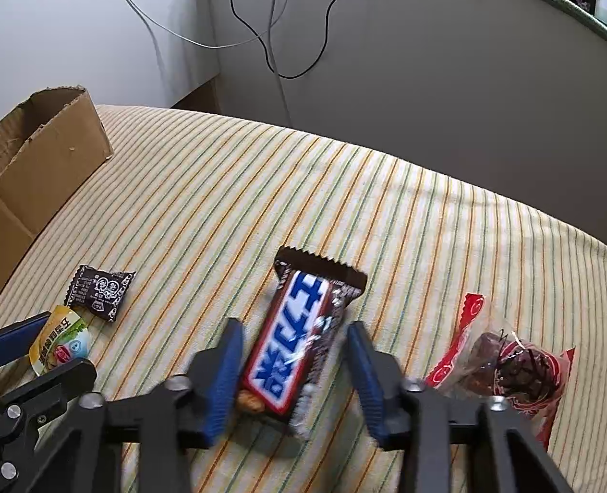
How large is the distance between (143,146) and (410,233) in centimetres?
20.4

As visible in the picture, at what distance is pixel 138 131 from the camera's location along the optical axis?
0.703 ft

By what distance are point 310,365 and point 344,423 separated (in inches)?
1.19

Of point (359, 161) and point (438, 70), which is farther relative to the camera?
point (438, 70)

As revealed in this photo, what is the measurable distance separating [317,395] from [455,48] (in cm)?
48.5

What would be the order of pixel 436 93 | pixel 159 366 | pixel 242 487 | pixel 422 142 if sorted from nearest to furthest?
pixel 242 487
pixel 159 366
pixel 436 93
pixel 422 142

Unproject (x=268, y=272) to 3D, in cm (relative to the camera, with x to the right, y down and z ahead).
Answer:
(-1.7, 1.2, 14.1)

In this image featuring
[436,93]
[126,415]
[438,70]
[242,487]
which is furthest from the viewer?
[436,93]

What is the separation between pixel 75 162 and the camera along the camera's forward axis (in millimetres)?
166

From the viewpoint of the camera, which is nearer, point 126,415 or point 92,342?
point 126,415

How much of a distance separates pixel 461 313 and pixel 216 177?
16.1 centimetres

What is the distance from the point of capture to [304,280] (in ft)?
0.391

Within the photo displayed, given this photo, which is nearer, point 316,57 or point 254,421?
point 254,421

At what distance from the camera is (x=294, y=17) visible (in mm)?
396

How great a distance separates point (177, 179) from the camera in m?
0.177

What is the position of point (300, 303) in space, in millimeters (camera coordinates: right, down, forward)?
(-1, 22, 114)

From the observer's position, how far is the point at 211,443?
6.2 cm

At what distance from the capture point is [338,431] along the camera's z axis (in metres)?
0.102

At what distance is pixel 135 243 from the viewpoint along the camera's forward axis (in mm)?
150

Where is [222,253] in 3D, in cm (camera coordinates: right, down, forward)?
(-4.1, 0.4, 14.7)

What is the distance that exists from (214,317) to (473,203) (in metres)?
0.166

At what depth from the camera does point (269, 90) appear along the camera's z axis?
0.544 meters

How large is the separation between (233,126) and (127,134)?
10.1 centimetres
